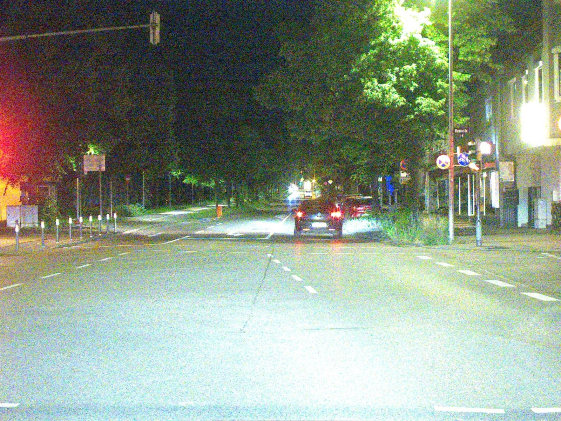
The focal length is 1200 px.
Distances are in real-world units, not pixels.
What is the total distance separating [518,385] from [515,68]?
141 feet

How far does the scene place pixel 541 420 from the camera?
829 cm

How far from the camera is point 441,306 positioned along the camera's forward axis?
16.7 meters

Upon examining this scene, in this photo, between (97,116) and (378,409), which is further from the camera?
(97,116)

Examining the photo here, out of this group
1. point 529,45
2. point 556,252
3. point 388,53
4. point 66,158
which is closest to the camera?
point 556,252

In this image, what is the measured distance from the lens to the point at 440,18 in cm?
3992

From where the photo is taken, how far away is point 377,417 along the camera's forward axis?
323 inches

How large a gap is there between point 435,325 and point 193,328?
2.85m

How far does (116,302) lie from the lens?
16.7m

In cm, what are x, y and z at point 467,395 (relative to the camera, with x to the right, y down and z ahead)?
(144, 141, 926)

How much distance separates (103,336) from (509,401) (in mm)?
5268

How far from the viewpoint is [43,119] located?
5668cm

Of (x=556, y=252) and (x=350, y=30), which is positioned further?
(x=350, y=30)

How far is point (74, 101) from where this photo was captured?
59141 mm

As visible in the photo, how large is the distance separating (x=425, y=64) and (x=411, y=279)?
57.4 feet

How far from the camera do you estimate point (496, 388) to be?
9613 millimetres

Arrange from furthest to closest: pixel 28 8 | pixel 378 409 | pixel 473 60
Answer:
pixel 28 8 → pixel 473 60 → pixel 378 409

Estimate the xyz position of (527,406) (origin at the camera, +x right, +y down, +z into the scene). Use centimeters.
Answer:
(181, 143, 885)

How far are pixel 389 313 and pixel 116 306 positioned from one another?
12.0 ft

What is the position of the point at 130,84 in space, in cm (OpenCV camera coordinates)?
(-766, -640, 6112)

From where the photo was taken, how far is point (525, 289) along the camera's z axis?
20132 millimetres

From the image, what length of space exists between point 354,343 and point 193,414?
170 inches
